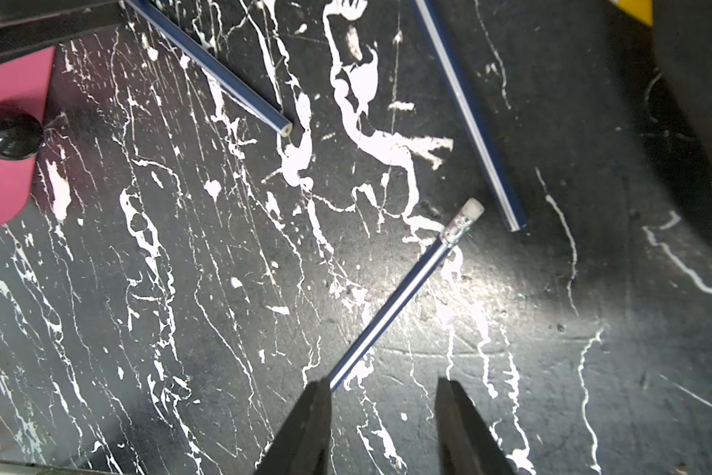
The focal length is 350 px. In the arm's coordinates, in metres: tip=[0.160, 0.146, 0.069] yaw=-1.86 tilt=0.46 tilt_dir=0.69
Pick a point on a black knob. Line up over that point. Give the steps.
Black knob: pixel (5, 131)
Going straight down, the gripper lands at: (440, 297)
Error right in the image ≈ -0.249 m
Error up in the image ≈ 0.065 m
Image right, in the arm's axes = (cos(yaw), sin(yaw)) = (cos(-1.86), sin(-1.86)) = (-0.285, -0.958)
Image up, in the arm's axes = (-sin(yaw), cos(yaw)) = (0.958, -0.285)
Move = error right × image right + error up × image up = -0.249 × (-0.285, -0.958) + 0.065 × (0.958, -0.285) = (0.133, 0.220) m
New position = tip + move = (0.160, 0.146) + (0.133, 0.220) = (0.293, 0.366) m
Length of the move = √(0.133² + 0.220²) = 0.257 m
Lined up before moving (within 0.02 m)? 0.257 ≥ 0.02, so no
